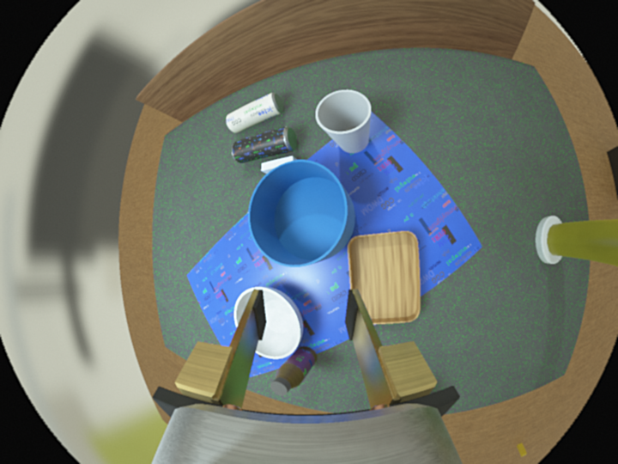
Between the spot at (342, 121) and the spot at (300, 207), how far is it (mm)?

178

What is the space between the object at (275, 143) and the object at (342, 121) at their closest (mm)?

77

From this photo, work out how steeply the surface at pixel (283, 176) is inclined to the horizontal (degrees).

90

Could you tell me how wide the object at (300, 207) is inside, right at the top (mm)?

153

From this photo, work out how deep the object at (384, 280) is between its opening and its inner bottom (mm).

20

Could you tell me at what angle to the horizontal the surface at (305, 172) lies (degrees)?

90

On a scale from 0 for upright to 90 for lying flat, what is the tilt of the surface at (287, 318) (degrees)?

90

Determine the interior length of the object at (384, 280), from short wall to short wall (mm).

142

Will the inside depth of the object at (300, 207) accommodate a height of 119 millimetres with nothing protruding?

no

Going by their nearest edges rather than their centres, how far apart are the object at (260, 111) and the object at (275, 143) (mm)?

41

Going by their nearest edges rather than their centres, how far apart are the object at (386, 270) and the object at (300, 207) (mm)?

5

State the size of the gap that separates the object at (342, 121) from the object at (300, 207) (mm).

48

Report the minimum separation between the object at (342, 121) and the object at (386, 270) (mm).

146

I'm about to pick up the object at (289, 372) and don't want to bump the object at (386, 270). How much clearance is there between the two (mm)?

114

